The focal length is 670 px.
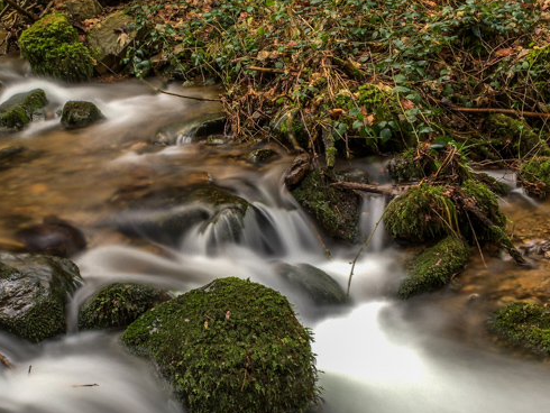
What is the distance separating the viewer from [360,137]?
316 inches

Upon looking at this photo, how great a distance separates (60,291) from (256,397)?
2102mm

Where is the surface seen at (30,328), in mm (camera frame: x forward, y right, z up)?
(5335, -2028, -1005)

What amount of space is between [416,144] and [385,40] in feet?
5.49

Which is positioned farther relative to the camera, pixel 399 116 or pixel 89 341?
pixel 399 116

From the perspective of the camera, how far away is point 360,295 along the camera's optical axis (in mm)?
6524

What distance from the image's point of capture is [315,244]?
7195 mm

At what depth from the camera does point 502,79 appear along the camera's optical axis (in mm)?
8650

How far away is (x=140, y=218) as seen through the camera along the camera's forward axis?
721 cm

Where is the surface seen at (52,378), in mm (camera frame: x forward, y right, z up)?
(5090, -1772, -1367)

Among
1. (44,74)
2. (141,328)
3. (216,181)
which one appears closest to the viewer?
(141,328)

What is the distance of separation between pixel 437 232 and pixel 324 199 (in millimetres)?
1234

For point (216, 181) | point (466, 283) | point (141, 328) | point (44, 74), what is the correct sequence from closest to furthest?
point (141, 328), point (466, 283), point (216, 181), point (44, 74)

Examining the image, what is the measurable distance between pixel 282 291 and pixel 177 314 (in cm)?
144

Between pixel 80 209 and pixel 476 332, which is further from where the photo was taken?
pixel 80 209

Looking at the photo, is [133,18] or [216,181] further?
[133,18]

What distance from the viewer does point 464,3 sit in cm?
914

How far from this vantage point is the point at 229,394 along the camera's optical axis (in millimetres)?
4693

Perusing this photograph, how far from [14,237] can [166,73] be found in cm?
492

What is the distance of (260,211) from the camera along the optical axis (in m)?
7.21

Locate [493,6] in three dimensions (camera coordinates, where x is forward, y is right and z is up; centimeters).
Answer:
(891, 261, 240)

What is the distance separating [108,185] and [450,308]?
406cm

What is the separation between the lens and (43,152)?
8.80 meters
